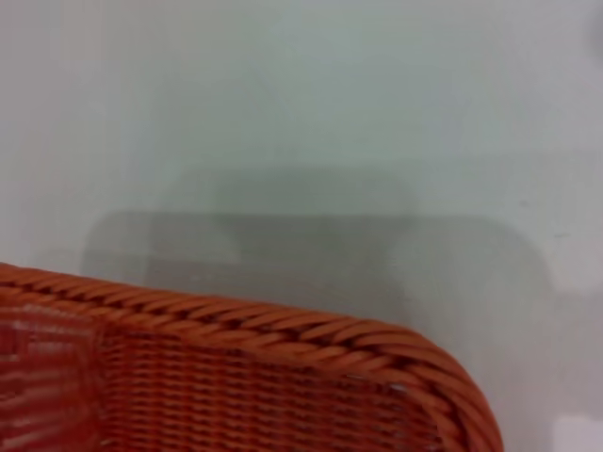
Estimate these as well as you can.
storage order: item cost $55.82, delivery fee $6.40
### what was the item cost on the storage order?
$55.82

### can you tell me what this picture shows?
it's a slightly blurry view of part of a reddish-orange woven basket with a braided rim, against a plain pale surface with soft shadows.

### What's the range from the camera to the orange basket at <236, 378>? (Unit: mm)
287

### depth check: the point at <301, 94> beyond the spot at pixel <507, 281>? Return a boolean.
True

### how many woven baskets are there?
just one

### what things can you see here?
a reddish-orange woven basket and a pale, smooth surface with shadows on it.

